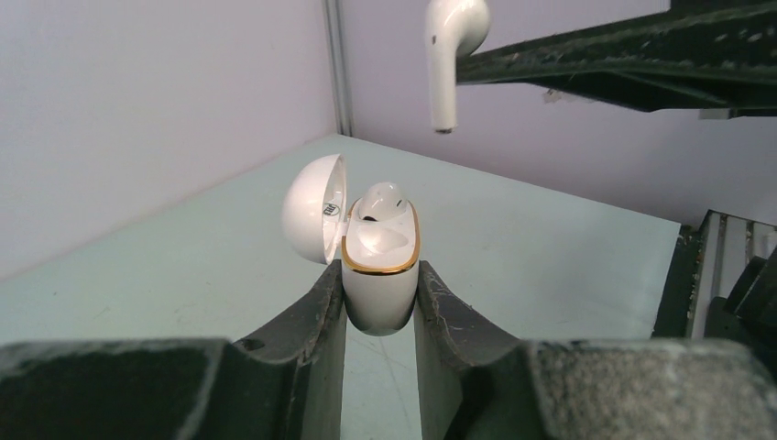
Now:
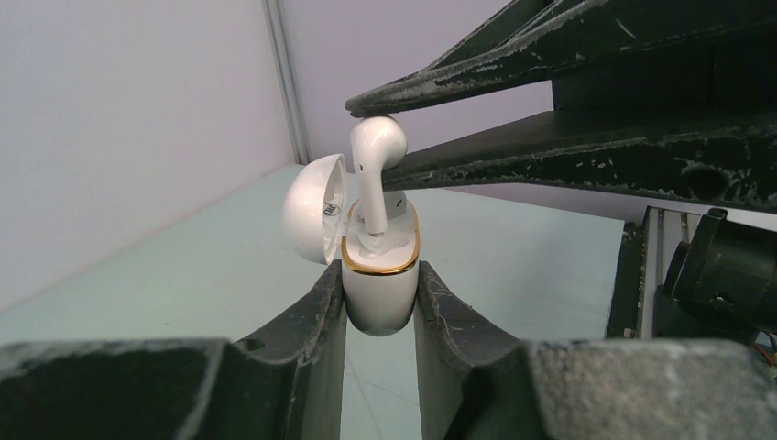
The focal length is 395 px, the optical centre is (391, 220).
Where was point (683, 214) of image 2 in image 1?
[750, 222]
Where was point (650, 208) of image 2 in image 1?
[711, 212]
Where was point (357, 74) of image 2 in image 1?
[408, 45]
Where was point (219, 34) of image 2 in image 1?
out of view
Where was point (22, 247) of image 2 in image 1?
[78, 195]
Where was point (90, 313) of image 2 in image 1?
[135, 263]
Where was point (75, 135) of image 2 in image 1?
[129, 90]
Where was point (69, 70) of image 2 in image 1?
[127, 24]
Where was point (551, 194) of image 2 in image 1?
[601, 187]
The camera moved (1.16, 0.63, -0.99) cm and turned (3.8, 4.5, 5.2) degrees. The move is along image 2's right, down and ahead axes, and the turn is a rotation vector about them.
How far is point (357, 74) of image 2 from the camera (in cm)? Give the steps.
In image 1: (408, 45)
Lens distortion: small
With the camera's turn undone = (408, 45) rotated by (-3.8, -4.5, -5.2) degrees = (363, 76)
Shift in x = 363 - 357 = 6 px, too small to triangulate
Depth by eye ≈ 78.0 cm
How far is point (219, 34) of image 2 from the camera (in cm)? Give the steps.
In image 1: out of view, so can't triangulate
Depth by eye ≈ 72.0 cm
